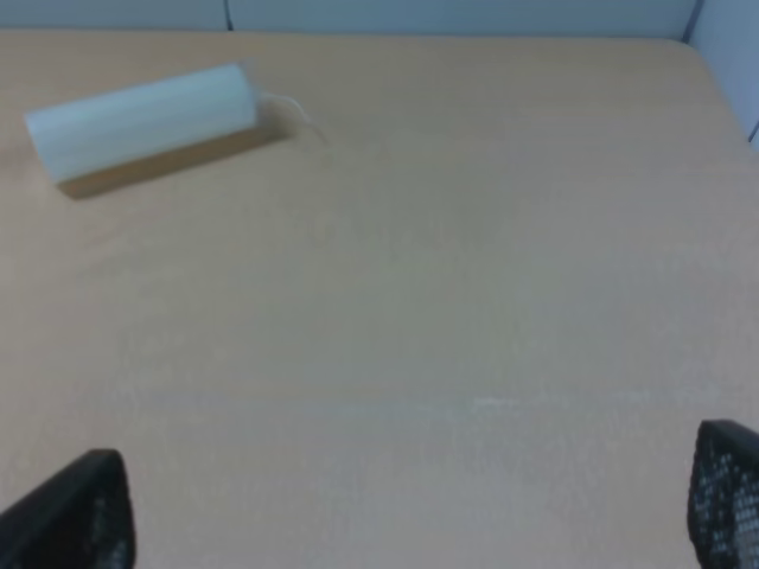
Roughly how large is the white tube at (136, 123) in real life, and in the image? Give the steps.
Actual size: about 14.5 cm
Endpoints: (37, 149), (255, 94)
Size in the image = sqrt((255 - 37)^2 + (149 - 94)^2) = 225 px
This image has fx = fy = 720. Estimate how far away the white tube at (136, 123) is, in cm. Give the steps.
Distance from the camera = focal length * actual size / size in the image = 720 * 14.5 / 225 = 46.4 cm
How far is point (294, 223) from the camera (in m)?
0.489
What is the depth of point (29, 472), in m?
0.363
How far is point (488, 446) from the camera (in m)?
0.388
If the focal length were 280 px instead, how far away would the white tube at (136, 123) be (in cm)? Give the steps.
Distance from the camera = focal length * actual size / size in the image = 280 * 14.5 / 225 = 18.0 cm
